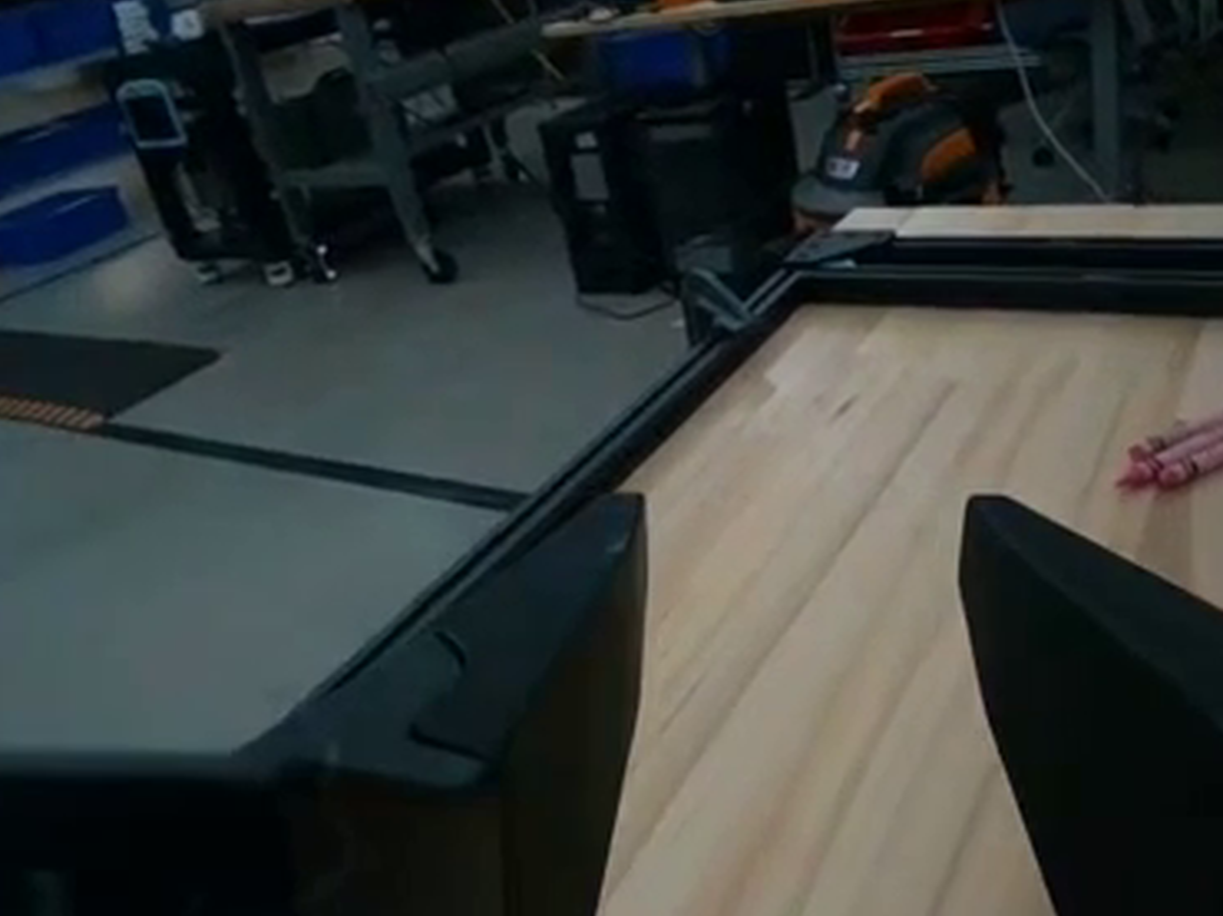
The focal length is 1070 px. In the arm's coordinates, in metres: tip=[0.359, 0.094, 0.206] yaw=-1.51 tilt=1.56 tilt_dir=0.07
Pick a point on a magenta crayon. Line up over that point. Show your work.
Magenta crayon: at (1178, 471)
Spot straight below the gripper: below the image
Gap right in the image ≈ 0.161 m
Gap up in the image ≈ 0.321 m
Image right, in the arm's axes = (cos(yaw), sin(yaw)) = (cos(-1.51), sin(-1.51)) = (0.061, -0.998)
Image up, in the arm's axes = (-sin(yaw), cos(yaw)) = (0.998, 0.061)
Move = gap right · image right + gap up · image up = 0.161 · (0.061, -0.998) + 0.321 · (0.998, 0.061) = (0.330, -0.141) m
New position = tip + move = (0.359, 0.094) + (0.330, -0.141) = (0.689, -0.047) m
Length of the move = √(0.330² + (-0.141)²) = 0.359 m
Already lined up (within 0.02 m)? 0.359 ≥ 0.02, so no
